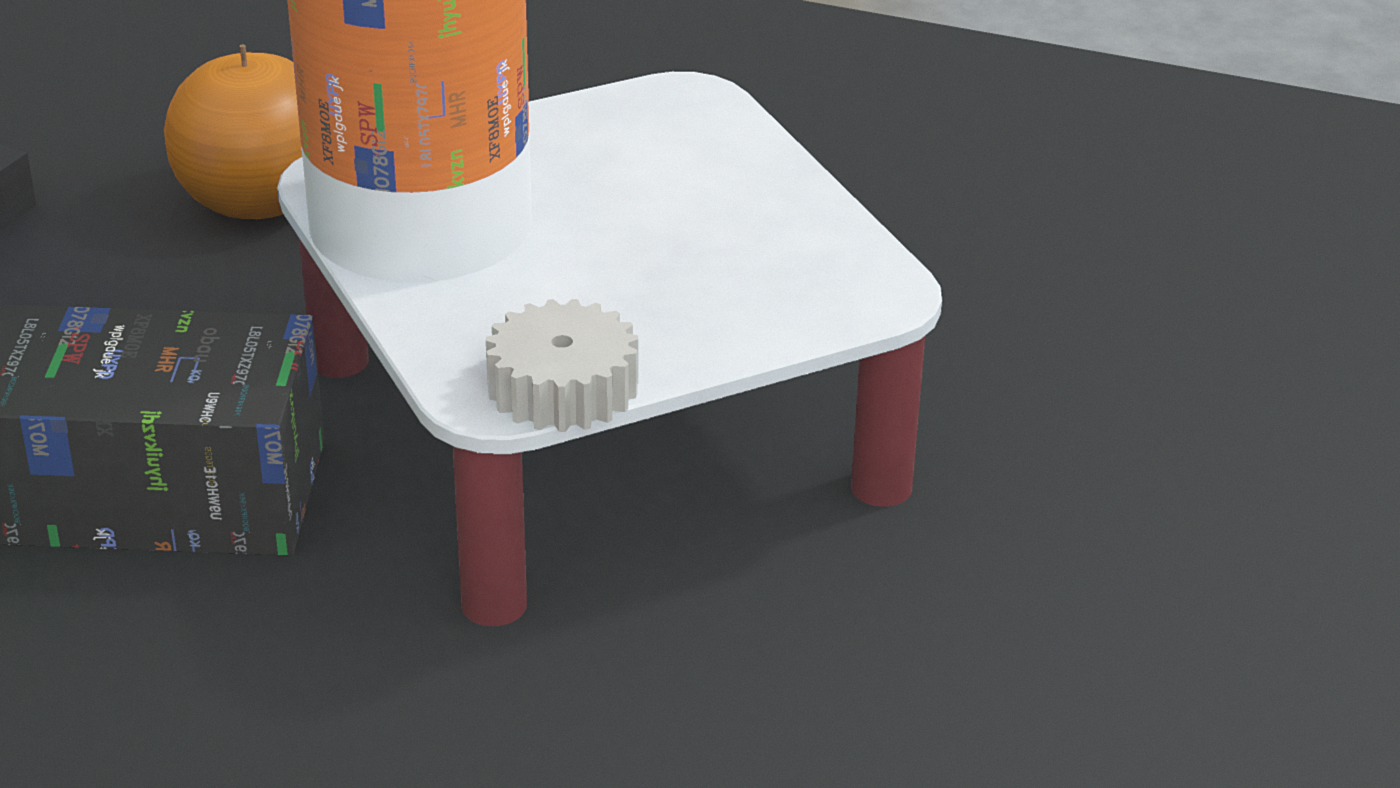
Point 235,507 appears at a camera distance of 927 mm.
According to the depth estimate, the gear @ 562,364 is 853 mm from the camera.
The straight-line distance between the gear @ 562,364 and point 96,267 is 339 mm.
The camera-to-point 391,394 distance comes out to 1027 mm.
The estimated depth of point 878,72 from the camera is 1262 mm.
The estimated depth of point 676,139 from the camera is 1019 mm.
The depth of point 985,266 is 1115 mm.
